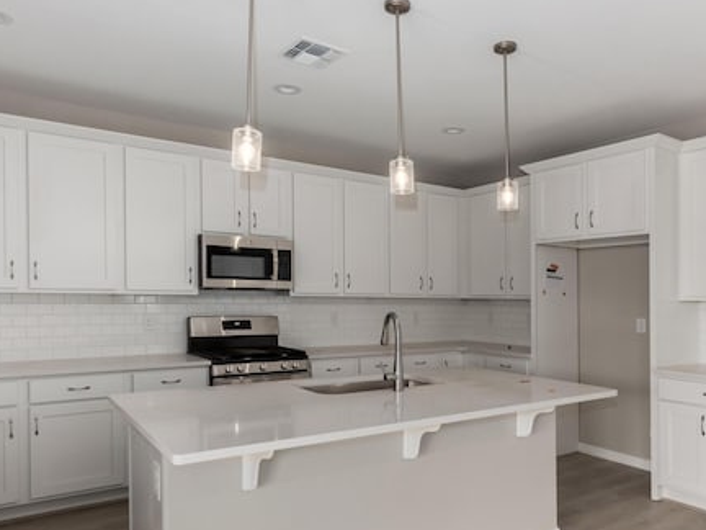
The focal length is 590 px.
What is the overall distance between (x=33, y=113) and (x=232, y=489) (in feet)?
10.8

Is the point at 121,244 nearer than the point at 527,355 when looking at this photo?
Yes

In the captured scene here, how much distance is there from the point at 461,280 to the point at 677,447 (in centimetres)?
260

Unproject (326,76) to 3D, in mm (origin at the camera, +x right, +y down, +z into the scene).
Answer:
(-161, -1166, 3749)

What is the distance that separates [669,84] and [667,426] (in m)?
2.26

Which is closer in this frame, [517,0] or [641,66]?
[517,0]

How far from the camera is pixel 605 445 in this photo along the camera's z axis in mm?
4985

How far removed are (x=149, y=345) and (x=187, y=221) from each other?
997 mm

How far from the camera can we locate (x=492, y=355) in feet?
17.4

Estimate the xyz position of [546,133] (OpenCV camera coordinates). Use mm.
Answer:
(1617, -1093, 4926)

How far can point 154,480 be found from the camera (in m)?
2.32

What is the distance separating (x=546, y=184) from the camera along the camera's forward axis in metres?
4.81

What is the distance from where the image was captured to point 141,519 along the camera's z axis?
2.56m

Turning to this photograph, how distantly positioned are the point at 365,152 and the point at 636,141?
2.47 metres

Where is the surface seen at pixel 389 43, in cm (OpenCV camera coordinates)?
(20, -119, 324)

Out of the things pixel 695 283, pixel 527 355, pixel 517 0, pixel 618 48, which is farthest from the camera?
pixel 527 355

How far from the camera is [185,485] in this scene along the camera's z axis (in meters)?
2.19

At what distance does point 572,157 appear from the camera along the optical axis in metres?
4.56

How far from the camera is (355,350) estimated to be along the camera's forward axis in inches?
203

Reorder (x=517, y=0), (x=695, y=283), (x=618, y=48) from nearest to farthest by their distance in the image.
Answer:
(x=517, y=0) < (x=618, y=48) < (x=695, y=283)

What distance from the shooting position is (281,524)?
238cm

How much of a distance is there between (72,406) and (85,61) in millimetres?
2099
